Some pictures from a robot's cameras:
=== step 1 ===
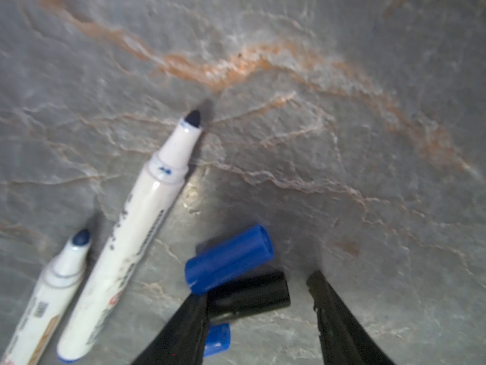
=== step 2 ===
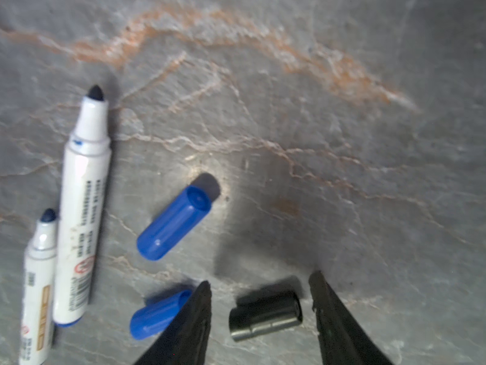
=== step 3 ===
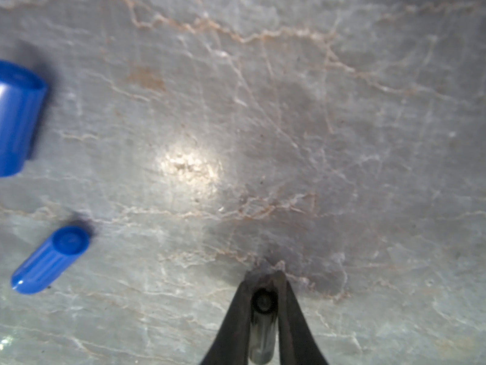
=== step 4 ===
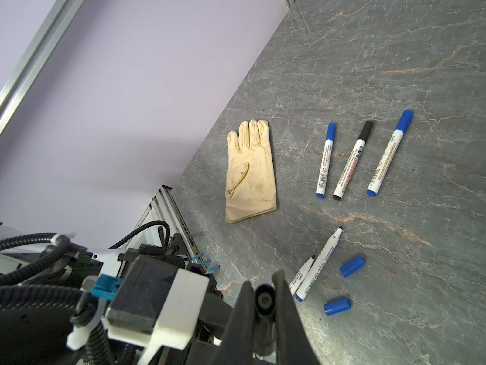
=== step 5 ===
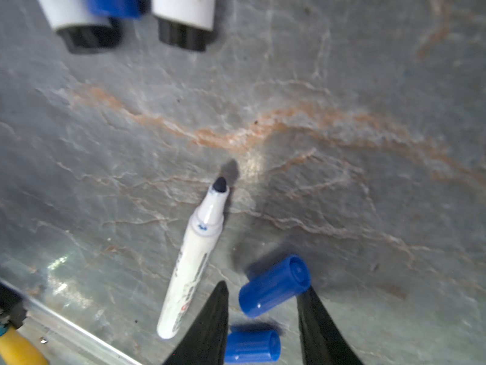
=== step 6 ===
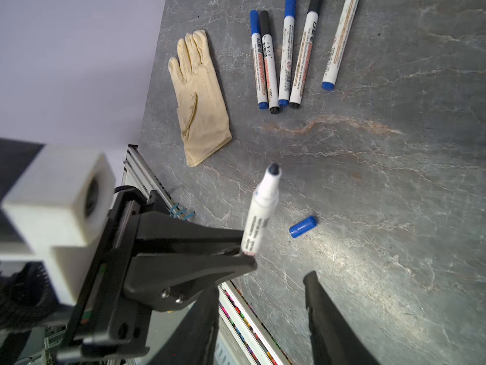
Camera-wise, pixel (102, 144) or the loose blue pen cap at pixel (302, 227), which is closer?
the loose blue pen cap at pixel (302, 227)
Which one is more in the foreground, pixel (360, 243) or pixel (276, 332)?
pixel (360, 243)
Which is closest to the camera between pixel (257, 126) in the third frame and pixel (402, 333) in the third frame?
pixel (257, 126) in the third frame
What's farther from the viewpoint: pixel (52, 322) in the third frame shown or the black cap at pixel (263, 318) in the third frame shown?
pixel (52, 322) in the third frame shown
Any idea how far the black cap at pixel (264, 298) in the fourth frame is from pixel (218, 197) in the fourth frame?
45.7 centimeters
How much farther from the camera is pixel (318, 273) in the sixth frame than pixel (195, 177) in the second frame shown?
15.5 centimeters
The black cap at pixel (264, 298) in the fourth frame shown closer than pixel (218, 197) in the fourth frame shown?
yes
